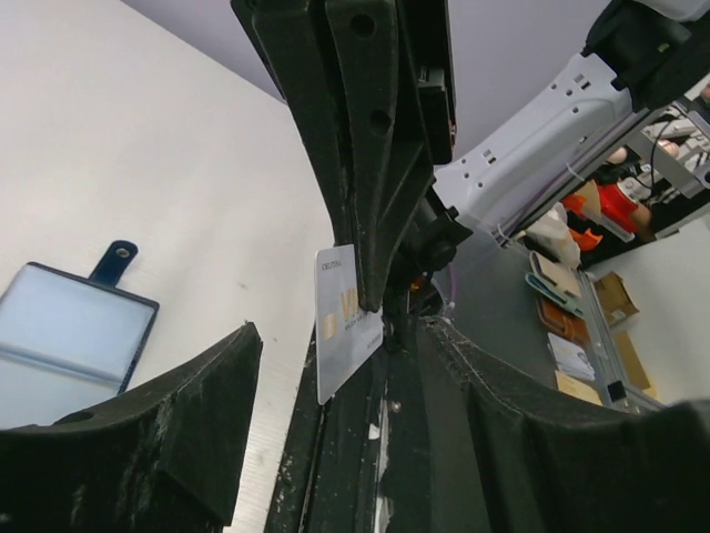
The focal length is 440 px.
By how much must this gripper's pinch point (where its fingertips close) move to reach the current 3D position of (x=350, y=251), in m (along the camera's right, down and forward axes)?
(0.003, -0.027, 0.029)

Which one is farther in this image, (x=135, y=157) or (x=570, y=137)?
(x=135, y=157)

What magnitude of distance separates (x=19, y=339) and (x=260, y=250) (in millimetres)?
243

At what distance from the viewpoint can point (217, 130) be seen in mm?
584

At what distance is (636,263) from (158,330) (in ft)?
9.690

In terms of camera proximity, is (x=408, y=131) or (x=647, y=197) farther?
(x=647, y=197)

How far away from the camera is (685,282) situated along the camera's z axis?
2351mm

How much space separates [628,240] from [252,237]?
132.5cm

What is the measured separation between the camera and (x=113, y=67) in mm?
546

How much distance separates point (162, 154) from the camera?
502 mm

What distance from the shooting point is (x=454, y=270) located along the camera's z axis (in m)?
0.699

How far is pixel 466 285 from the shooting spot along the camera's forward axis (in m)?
0.692

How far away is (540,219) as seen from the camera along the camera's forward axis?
86.3 centimetres

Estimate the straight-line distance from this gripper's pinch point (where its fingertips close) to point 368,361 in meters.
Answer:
0.347

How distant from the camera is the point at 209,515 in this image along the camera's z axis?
9.6 centimetres

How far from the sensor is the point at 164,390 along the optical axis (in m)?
0.083

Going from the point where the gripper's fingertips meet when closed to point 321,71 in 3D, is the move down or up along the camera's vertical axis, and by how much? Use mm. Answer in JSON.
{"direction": "up", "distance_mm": 89}

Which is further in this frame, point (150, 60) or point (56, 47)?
point (150, 60)

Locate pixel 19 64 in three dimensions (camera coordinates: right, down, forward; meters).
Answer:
(-0.366, -0.224, 0.466)

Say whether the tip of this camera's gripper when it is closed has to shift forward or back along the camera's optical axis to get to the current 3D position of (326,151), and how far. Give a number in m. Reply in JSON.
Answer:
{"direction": "forward", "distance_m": 0.020}

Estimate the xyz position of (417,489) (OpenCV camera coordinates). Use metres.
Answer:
(0.058, 0.211, 0.420)

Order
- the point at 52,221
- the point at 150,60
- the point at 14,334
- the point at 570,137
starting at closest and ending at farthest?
the point at 14,334 → the point at 52,221 → the point at 570,137 → the point at 150,60

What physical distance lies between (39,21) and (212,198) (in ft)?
1.011

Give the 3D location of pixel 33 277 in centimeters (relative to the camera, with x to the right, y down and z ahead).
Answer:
(-24.6, 0.4, 32.5)

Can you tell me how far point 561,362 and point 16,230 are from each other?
0.729m

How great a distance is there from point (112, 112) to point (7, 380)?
1.103 ft

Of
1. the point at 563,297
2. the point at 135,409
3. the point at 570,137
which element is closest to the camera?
the point at 135,409
